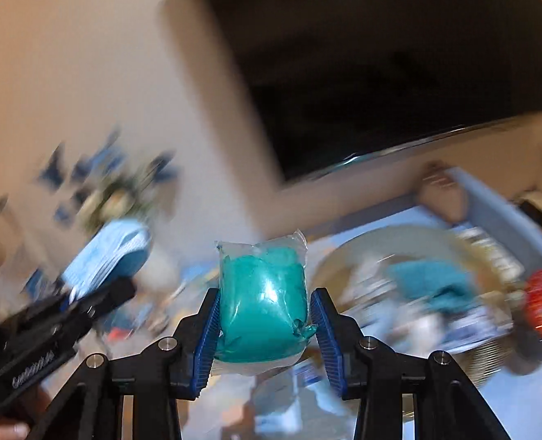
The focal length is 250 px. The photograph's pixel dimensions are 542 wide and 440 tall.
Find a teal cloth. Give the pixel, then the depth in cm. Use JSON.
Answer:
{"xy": [434, 284], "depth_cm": 20.2}

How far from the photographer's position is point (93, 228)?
1.397 ft

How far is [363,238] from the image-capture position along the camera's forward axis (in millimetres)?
359

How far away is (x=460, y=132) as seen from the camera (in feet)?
1.109

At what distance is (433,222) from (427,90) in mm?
249

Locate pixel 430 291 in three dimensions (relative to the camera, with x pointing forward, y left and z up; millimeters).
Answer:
(201, -155, -67)

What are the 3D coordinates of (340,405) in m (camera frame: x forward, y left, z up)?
(0.187, -0.068, -0.177)

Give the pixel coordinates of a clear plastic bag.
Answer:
(264, 311)

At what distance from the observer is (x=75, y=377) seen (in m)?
0.047

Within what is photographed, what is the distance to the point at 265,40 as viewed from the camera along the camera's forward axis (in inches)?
11.04

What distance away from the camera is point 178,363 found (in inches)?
2.57

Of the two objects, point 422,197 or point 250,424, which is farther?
point 422,197

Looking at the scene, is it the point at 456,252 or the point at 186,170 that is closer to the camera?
the point at 456,252

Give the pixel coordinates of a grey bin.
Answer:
[500,227]

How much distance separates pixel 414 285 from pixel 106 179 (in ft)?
1.718

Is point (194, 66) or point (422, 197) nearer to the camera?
point (194, 66)

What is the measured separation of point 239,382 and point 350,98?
1.413ft

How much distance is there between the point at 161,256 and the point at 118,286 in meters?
0.385

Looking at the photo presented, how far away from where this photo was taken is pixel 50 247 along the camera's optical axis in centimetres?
53.7

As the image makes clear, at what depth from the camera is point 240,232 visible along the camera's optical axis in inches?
21.59

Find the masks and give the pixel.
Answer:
(110,253)
